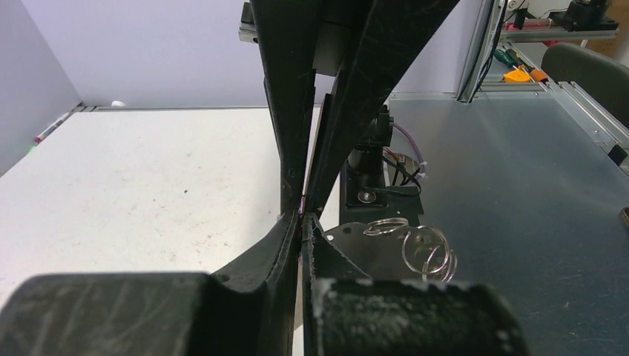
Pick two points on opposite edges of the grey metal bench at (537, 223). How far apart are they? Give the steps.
True size ~ 30.8 cm
Edges: (420, 223), (622, 223)
Apparent size = 622 - 420 = 202 px
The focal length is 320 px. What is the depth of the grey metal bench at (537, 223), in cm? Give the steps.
Depth = focal length * true size / apparent size = 320 * 30.8 / 202 = 48.8 cm
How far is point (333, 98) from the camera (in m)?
0.124
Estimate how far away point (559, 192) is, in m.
0.546
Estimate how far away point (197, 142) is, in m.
0.716
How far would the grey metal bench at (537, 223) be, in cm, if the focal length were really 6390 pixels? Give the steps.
Depth = focal length * true size / apparent size = 6390 * 30.8 / 202 = 974.3 cm
